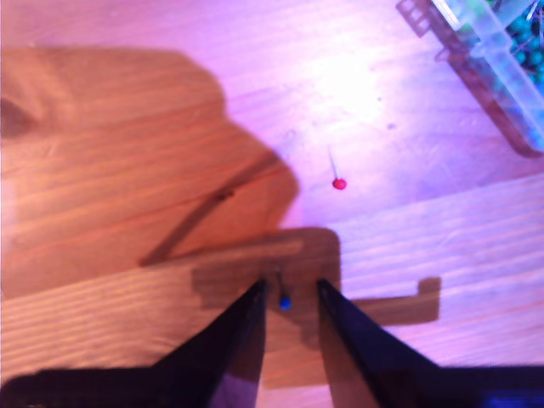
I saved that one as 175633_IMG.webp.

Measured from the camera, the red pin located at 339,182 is 123 mm away.
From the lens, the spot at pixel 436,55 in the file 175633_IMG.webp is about 116 mm away.
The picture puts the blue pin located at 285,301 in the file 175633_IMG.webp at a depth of 132 mm.
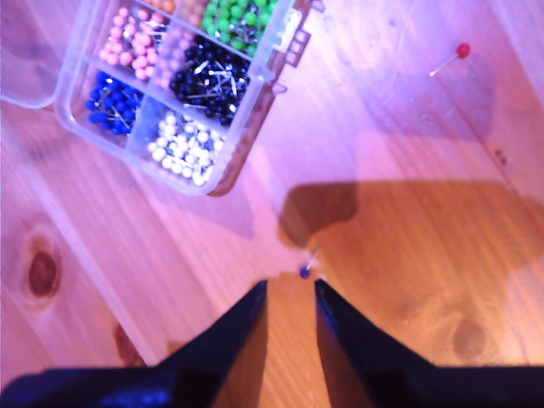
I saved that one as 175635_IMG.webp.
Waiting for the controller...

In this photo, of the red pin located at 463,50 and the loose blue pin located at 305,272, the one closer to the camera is the red pin.
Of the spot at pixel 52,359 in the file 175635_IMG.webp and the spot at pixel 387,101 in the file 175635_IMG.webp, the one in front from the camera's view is the spot at pixel 387,101 in the file 175635_IMG.webp.
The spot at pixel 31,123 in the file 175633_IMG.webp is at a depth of 112 mm.
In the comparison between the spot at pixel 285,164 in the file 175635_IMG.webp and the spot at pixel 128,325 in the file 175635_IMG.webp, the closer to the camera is the spot at pixel 285,164 in the file 175635_IMG.webp.
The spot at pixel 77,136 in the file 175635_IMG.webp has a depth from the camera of 159 mm.
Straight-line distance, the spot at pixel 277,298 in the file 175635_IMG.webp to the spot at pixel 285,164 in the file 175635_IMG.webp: 55 mm.
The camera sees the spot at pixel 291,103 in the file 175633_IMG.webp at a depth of 116 mm.
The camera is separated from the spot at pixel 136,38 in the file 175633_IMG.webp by 108 mm.
